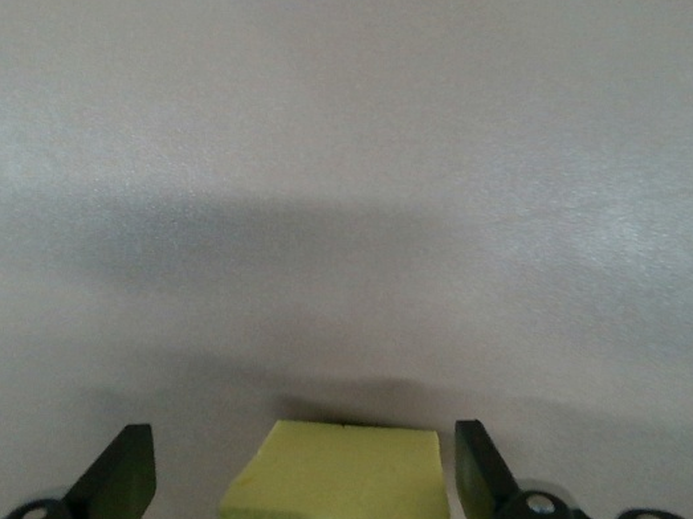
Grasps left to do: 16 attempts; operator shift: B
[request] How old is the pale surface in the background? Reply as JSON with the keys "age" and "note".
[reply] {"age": null, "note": "The photo can't show how old the surface is."}
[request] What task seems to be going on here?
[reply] The gripper seems to be picking up or placing a yellow block.
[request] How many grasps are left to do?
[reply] 16 attempts
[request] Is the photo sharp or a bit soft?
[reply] A bit soft and grainy
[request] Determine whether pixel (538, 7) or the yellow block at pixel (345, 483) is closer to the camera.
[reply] The yellow block at pixel (345, 483)
